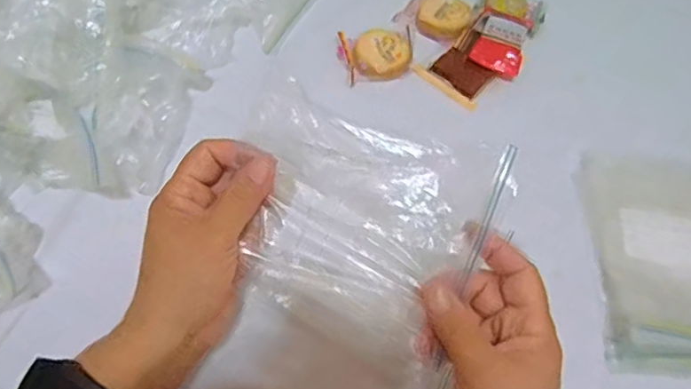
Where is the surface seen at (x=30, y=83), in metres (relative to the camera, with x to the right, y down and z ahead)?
(-0.223, -0.078, 0.391)

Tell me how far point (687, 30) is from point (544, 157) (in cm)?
23.9

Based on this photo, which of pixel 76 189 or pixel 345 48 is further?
pixel 345 48

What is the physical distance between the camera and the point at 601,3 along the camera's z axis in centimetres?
55.9

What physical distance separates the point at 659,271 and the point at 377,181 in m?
0.245

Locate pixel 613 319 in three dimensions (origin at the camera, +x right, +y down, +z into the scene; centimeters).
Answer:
(18.9, 8.8, 39.3)

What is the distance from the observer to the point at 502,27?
51.1 cm

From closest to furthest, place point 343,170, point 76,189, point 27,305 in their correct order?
point 343,170 → point 27,305 → point 76,189

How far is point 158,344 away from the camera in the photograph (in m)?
0.280

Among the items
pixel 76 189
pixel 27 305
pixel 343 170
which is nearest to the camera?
pixel 343 170

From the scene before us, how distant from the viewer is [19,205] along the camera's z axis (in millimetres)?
408

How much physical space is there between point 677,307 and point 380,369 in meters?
0.207

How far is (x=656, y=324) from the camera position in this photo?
374 mm

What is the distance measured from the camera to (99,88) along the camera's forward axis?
41.5 centimetres

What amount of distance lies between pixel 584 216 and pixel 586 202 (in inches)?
0.54

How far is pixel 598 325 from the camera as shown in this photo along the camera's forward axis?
1.302 feet

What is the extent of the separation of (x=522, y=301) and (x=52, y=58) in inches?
14.19

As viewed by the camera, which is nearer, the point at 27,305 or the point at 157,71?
the point at 27,305

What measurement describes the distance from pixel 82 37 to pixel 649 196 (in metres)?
0.454

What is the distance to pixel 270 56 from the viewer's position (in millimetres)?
496

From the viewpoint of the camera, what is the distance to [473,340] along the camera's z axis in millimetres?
288

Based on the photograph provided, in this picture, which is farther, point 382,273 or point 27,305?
point 27,305

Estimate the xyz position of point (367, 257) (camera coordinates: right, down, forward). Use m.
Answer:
(0.012, 0.035, 0.309)
